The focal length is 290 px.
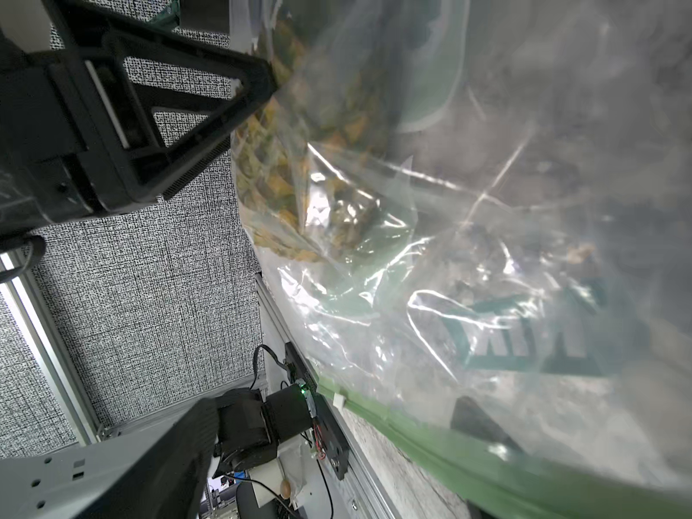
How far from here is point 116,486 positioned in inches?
2.41

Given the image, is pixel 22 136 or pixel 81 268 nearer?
pixel 22 136

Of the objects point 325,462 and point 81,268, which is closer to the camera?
point 325,462

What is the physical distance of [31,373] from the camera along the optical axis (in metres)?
0.515

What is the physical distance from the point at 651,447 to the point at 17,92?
9.70 inches

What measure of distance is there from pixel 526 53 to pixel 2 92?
0.189 metres

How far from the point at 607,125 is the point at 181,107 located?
0.198 m

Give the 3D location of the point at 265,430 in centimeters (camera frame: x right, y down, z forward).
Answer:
(-11.1, 21.7, 39.8)

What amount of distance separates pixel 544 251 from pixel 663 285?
1.43 inches

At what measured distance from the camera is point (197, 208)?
0.560 meters

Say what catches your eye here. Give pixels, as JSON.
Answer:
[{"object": "pale green zip strip", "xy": [425, 444]}]

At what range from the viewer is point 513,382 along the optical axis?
15.5 centimetres

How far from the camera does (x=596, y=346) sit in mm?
121

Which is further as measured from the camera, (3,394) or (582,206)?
(3,394)

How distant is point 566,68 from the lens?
11.0 centimetres

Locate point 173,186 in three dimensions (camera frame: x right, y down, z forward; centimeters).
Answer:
(-7.8, -3.1, 12.6)

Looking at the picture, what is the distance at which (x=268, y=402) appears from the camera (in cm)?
43.1

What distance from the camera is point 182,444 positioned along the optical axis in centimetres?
7.4
